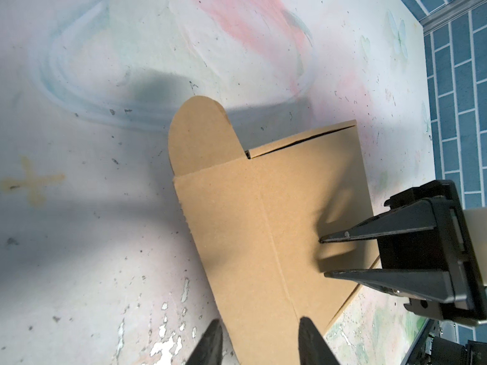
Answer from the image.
* **tool-frame move to the cardboard located at (268, 198):** Right: 0.2 in; up: 0.9 in; forward: 2.7 in.
